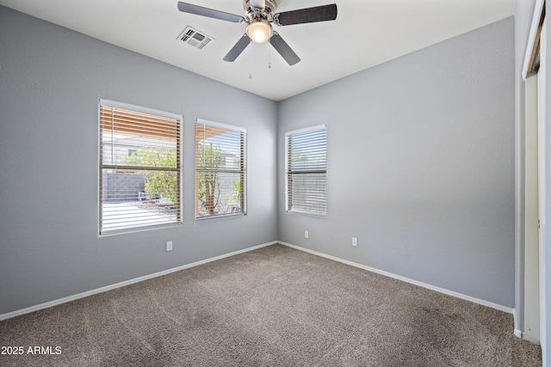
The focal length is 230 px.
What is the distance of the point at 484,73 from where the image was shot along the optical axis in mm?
2324

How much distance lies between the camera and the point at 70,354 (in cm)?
169

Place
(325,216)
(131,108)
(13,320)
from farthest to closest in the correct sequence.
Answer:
1. (325,216)
2. (131,108)
3. (13,320)

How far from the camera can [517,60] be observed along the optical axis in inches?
77.0

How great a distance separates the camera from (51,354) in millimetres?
1697

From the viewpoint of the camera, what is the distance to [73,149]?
245 centimetres

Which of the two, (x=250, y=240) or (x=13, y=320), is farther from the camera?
(x=250, y=240)

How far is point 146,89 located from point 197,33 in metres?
1.02

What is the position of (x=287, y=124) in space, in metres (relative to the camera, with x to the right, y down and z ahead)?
(0.22, -1.13, 4.40)

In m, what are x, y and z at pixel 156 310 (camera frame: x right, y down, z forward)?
(-1.17, 1.25, 2.26)

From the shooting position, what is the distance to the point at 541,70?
148 centimetres

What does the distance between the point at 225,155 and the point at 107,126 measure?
1.62 meters

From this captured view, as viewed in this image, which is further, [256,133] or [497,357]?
[256,133]

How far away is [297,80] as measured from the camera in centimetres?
361

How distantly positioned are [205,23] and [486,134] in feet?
9.95

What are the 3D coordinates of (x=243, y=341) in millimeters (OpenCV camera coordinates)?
(-256, 1255, 1829)

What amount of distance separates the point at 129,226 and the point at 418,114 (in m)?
3.77

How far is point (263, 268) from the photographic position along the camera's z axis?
10.9ft

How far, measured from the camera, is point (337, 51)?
2793mm

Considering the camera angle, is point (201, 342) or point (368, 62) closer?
point (201, 342)

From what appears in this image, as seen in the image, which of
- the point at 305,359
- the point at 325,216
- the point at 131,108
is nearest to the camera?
the point at 305,359

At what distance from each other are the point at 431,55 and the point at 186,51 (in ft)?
9.51

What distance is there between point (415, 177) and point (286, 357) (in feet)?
7.85
